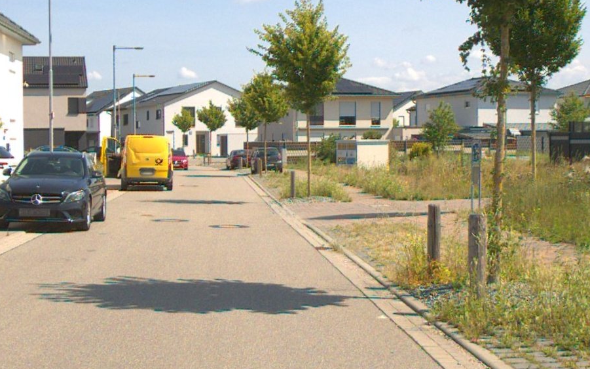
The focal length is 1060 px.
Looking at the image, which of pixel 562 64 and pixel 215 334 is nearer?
pixel 215 334

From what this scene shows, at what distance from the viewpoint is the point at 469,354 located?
8.23 m

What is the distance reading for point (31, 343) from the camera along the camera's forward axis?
839 cm

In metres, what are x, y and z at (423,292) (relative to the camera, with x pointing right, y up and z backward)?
(1.33, -1.07, -11.11)

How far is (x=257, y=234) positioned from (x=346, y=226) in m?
2.30

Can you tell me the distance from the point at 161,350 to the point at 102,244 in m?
9.58

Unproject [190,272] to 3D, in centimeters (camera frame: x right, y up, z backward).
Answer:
(-134, -107, -1348)

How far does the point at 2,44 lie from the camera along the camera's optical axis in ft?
135

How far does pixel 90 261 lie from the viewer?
14.5m

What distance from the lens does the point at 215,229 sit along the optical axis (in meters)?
20.9

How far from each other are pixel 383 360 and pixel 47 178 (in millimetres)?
12734

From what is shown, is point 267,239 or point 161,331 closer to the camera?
point 161,331

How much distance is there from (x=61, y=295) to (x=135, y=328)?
236cm

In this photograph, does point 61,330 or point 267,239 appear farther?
point 267,239

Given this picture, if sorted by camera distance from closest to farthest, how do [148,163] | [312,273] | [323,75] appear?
[312,273], [323,75], [148,163]

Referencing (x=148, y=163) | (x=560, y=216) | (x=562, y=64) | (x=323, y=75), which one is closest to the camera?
(x=560, y=216)

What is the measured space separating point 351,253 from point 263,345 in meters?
7.49

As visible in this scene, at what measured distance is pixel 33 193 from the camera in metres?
19.4

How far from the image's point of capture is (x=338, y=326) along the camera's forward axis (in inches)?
373

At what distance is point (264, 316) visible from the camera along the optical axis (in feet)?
32.4

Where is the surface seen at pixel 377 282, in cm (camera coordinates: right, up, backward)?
(98, -111, -1275)

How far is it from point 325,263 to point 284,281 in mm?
2322

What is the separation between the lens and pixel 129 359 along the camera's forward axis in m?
7.75
